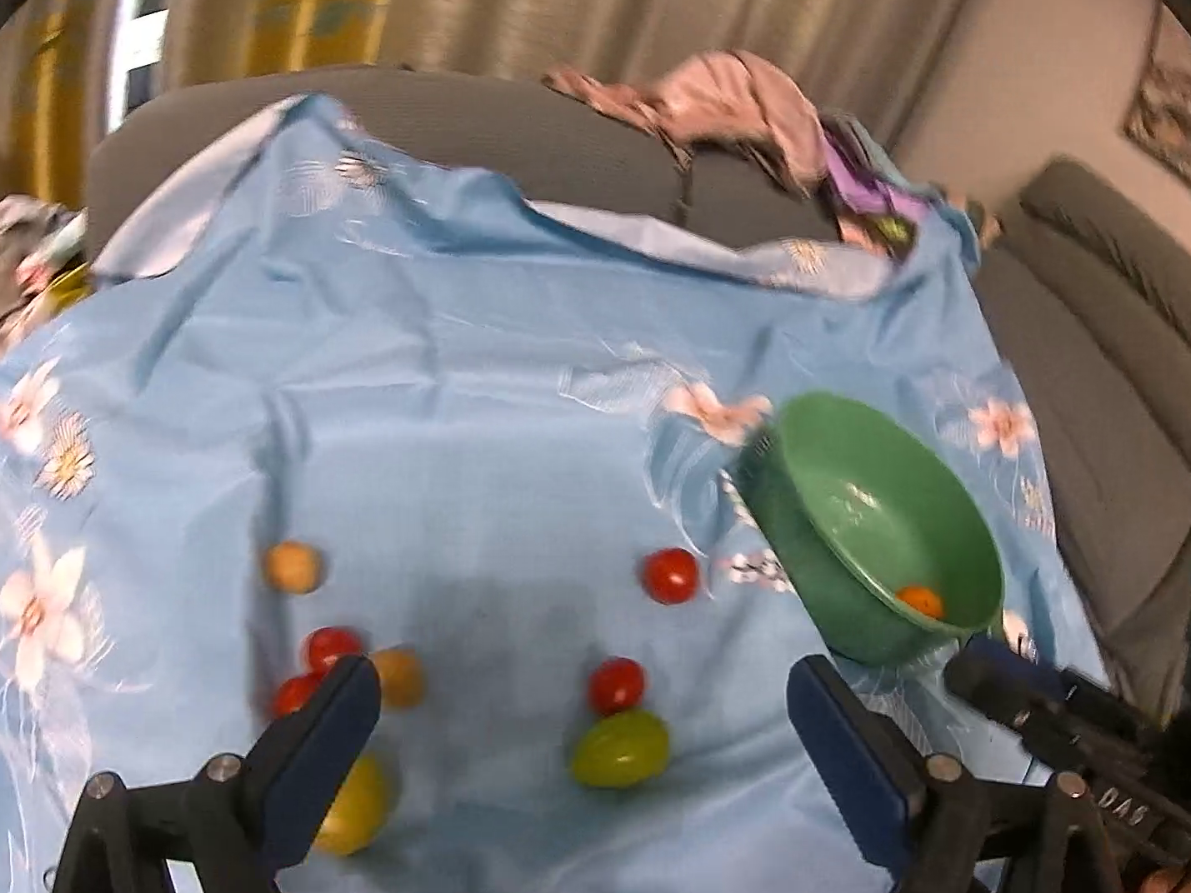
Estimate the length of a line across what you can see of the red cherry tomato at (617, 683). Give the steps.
Real size ≈ 2.9 cm
Opposite edges: (587, 695), (645, 674)
Size in the image = √((645 − 587)² + (695 − 674)²) = 62 px
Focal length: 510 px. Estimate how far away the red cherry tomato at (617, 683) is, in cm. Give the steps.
Distance = focal length × real size / size in the image = 510 × 2.9 / 62 = 23.9 cm
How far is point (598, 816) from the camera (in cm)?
19.3
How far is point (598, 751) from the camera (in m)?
0.20
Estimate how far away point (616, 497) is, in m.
0.33
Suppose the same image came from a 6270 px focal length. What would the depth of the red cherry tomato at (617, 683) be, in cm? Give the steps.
Distance = focal length × real size / size in the image = 6270 × 2.9 / 62 = 293.3 cm
